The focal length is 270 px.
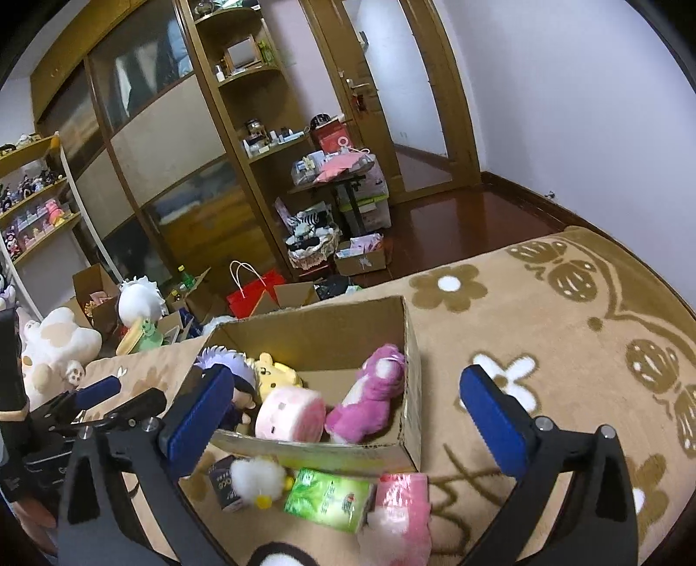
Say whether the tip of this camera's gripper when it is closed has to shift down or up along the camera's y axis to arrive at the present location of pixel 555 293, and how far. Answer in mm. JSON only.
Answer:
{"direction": "up", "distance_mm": 31}

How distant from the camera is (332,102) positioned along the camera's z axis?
145.7cm

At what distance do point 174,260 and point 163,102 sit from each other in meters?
0.95

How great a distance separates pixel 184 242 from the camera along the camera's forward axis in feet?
4.54

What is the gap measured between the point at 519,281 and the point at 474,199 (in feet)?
5.42

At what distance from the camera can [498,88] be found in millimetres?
1128

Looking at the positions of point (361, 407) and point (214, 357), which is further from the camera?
point (214, 357)

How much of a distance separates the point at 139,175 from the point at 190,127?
409mm

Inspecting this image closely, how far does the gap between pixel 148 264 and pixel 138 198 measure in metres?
0.52

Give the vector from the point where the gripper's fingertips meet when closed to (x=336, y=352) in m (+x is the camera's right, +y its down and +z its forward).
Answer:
(-0.014, 0.039, 0.188)

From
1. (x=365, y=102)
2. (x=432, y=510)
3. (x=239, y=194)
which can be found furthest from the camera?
(x=365, y=102)

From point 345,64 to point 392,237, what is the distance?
123.8 cm

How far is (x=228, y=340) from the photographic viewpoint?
0.33 meters

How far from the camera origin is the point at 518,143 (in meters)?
1.24

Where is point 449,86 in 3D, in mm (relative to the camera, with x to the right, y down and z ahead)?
(734, -1454, 1415)

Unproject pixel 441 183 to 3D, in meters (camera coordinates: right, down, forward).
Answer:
(0.733, -0.823, 1.879)

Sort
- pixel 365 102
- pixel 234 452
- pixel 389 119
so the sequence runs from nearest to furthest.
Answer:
pixel 234 452, pixel 365 102, pixel 389 119

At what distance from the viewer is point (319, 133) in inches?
57.10

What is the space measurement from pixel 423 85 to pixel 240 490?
217.0 centimetres

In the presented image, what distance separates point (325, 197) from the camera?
1509mm

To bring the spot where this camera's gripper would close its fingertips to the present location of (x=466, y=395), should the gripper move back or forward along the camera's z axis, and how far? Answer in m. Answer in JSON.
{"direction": "back", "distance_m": 0.030}

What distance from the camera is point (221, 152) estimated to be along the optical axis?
1.07 meters

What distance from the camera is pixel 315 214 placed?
1.37 metres

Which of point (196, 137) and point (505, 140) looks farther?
point (505, 140)

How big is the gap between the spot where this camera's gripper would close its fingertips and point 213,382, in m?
0.07

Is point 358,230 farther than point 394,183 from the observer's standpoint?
No

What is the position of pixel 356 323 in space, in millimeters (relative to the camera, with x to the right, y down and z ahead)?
(10, 35, 280)
